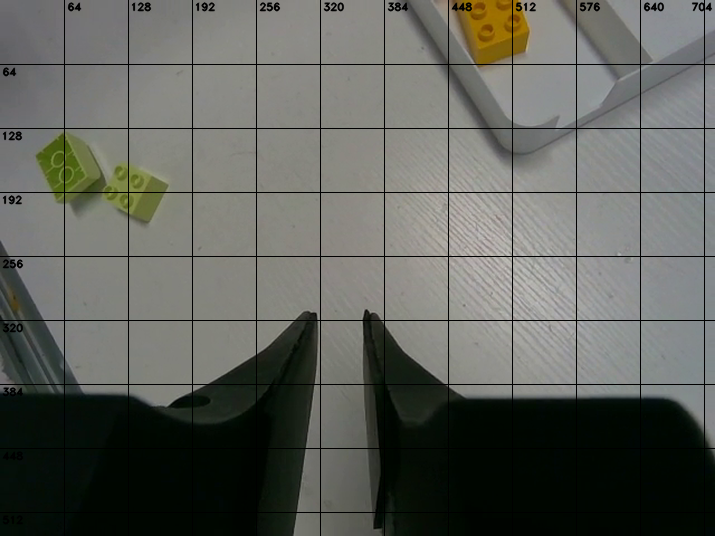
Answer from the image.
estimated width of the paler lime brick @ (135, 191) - 1.5 inches
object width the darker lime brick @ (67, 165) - 1.5 inches
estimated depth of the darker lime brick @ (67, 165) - 12.8 inches
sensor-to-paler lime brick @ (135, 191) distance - 12.2 inches
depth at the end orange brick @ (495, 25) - 10.4 inches
